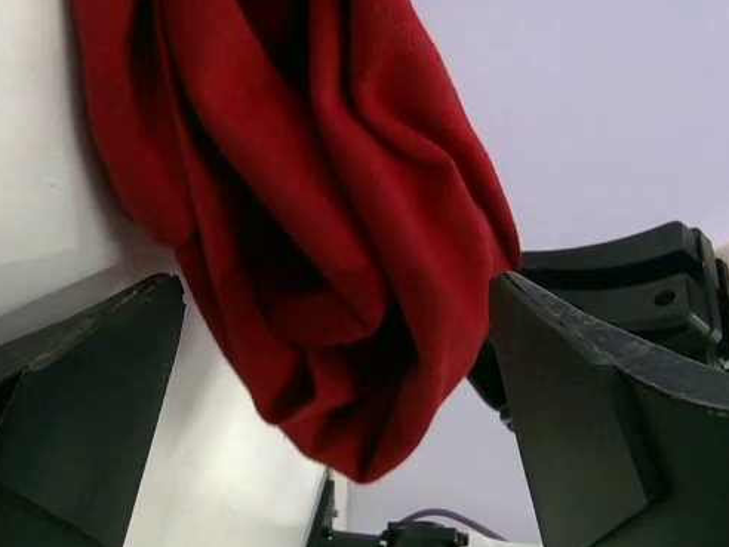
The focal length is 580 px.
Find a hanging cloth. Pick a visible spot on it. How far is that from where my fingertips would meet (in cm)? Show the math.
Where the fingertips would meet: at (328, 280), depth ≈ 14.9 cm
Hanging cloth: at (303, 239), depth ≈ 14.6 cm
Ahead = object depth - fingertip depth = 14.6 - 14.9 = -0.3 cm
Right of the fingertips ≈ -0.6 cm
Down from the fingertips ≈ -1.1 cm
Total distance = √(ahead² + right² + down²) = √((-0.3)² + (-0.6)² + (-1.1)²) = 1.3 cm
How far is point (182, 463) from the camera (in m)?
0.200
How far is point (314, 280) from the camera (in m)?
0.162
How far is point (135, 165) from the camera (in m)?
0.132
